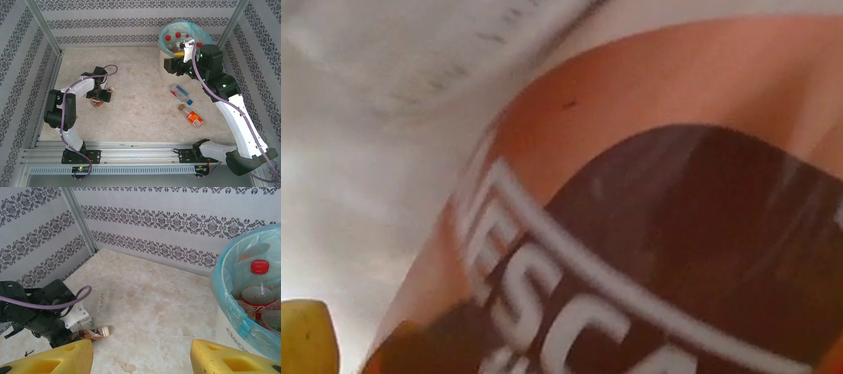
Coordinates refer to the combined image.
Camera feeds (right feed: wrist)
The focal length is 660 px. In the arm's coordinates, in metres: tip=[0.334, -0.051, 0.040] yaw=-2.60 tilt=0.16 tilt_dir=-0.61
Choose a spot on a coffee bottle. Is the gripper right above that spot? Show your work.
Coffee bottle: pixel (703, 194)
Spot straight below the gripper: (623, 242)
Offset right in the image ~ 0.009 m
Offset up in the image ~ 0.036 m
Image right, in the arm's axes = (cos(yaw), sin(yaw)) = (cos(-2.60), sin(-2.60)) = (-0.857, -0.516)
Image up, in the arm's axes = (-sin(yaw), cos(yaw)) = (0.516, -0.857)
Move = offset right * image right + offset up * image up = 0.009 * (-0.857, -0.516) + 0.036 * (0.516, -0.857) = (0.011, -0.035) m
Target = tip + move = (0.334, -0.051) + (0.011, -0.035) = (0.345, -0.086) m
Distance to move = sqrt(0.011**2 + (-0.035)**2) = 0.037 m
Lined up (within 0.02 m)? 0.037 >= 0.02, so no
